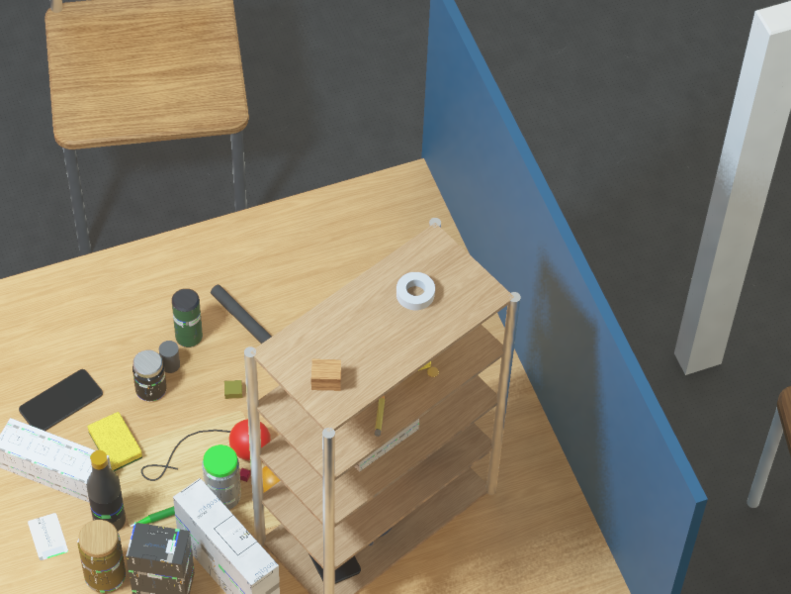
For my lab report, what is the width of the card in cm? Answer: roughly 5cm
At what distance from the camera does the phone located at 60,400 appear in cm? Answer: roughly 429cm
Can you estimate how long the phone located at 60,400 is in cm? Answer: roughly 15cm
